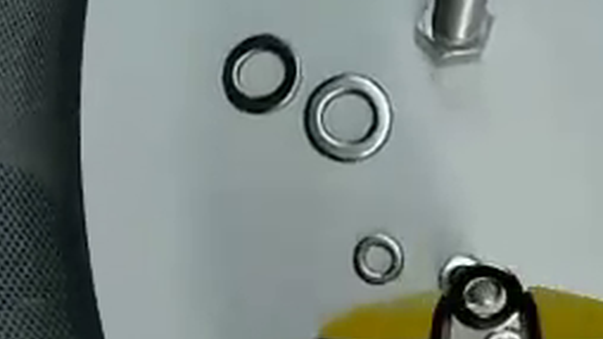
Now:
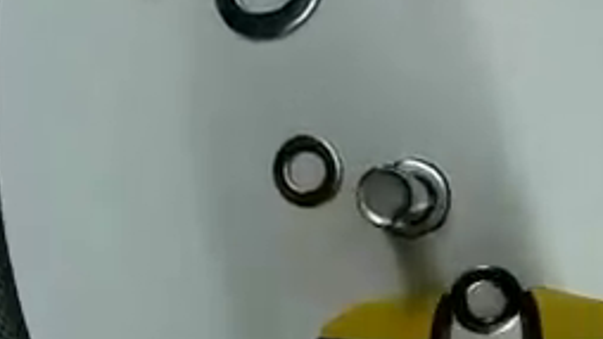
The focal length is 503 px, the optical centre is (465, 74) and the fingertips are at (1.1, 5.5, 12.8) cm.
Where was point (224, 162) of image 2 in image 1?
[312, 254]
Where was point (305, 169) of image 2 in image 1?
[376, 259]
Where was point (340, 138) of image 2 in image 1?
[402, 237]
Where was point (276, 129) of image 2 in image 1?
[353, 229]
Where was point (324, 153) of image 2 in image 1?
[390, 248]
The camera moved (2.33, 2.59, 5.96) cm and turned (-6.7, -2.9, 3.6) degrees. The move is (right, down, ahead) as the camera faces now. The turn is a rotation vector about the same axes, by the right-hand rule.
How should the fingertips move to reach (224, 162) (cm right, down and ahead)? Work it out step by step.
In image 1: (312, 254)
Lens distortion: large, but it mostly cancels out here
Without the rotation = (312, 254) rotated by (6.7, 2.9, -3.6) degrees = (353, 196)
Parallax in x = 353 - 224 = 129 px
Pixels from centre = 353 - 465 = -112 px
Depth = (focal length · move right - pixels from centre · move ahead) / parallax = (503 · 2.33 - (-112) · 5.96) / 129 = (1171.99 - (-667.52)) / 129 = 1839.51 / 129 = 14.3 cm
Right of the camera ≈ -7.6 cm
Down from the camera ≈ 2.8 cm
Offset = (right, down, depth) - fingertips = (-7.6, 2.8, 14.3) - (1.1, 5.5, 12.8) = (-8.7, -2.7, 1.5) cm
Between the fingers? no
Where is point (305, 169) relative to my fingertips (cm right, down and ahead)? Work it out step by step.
In image 1: (376, 259)
Lens distortion: large, but it mostly cancels out here
Without the rotation = (376, 259) rotated by (6.7, 2.9, -3.6) degrees = (414, 198)
Parallax in x = 414 - 305 = 109 px
Pixels from centre = 414 - 465 = -51 px
Depth = (focal length · move right - pixels from centre · move ahead) / parallax = (503 · 2.33 - (-51) · 5.96) / 109 = (1171.99 - (-303.96)) / 109 = 1475.95 / 109 = 13.5 cm
Right of the camera ≈ -4.5 cm
Down from the camera ≈ 2.7 cm
Offset = (right, down, depth) - fingertips = (-4.5, 2.7, 13.5) - (1.1, 5.5, 12.8) = (-5.6, -2.8, 0.7) cm
Between the fingers? no
